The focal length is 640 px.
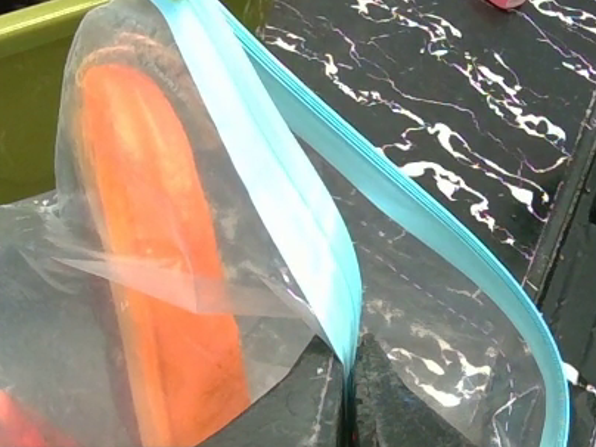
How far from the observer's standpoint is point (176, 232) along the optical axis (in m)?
0.161

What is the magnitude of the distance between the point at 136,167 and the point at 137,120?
0.012 meters

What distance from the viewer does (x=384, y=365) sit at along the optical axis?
0.118 m

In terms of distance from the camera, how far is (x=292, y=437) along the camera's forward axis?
0.084m

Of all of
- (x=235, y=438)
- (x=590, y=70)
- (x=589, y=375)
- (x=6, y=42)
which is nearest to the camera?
(x=235, y=438)

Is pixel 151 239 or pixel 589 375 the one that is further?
pixel 589 375

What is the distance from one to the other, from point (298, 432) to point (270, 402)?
0.014 m

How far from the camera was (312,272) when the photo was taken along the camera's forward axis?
0.394 feet

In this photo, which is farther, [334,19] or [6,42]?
[334,19]

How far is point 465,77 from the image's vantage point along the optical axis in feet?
1.725

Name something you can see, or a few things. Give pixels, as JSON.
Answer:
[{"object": "clear zip-top bag", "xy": [186, 233]}]

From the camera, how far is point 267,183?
0.127 metres

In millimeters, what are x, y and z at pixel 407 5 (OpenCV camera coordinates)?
(96, -187, 556)

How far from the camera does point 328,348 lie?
12.2 cm

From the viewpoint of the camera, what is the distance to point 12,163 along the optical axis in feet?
1.025

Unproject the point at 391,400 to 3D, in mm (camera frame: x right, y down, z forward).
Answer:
(15, 28, 98)

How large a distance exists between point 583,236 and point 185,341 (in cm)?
39.1

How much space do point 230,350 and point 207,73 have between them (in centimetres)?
6.3
